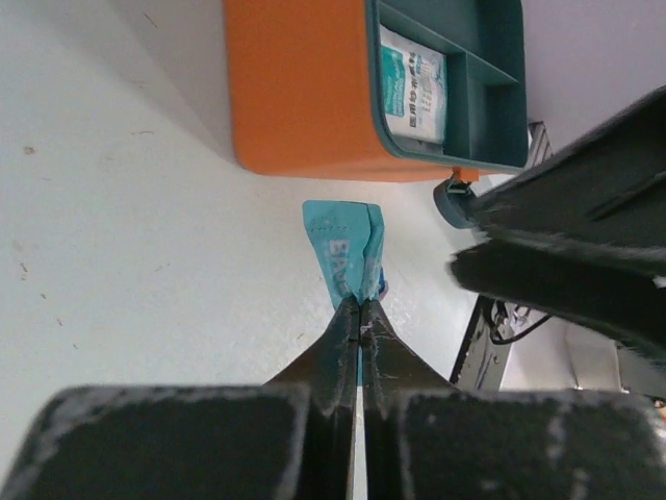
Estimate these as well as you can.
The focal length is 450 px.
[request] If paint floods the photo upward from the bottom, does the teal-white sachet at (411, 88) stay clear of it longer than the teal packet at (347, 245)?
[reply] yes
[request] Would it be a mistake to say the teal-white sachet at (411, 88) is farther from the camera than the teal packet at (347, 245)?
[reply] no
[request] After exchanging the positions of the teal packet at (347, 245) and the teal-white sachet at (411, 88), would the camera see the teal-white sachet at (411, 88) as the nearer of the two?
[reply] yes
